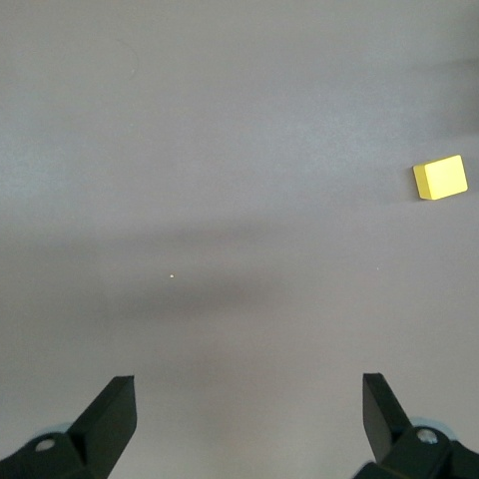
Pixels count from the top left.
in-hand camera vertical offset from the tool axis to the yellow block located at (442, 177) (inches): up: 4.1
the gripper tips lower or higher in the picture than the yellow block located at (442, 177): lower
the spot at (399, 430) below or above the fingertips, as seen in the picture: below
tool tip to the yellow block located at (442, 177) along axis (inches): 14.3
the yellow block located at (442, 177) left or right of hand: right
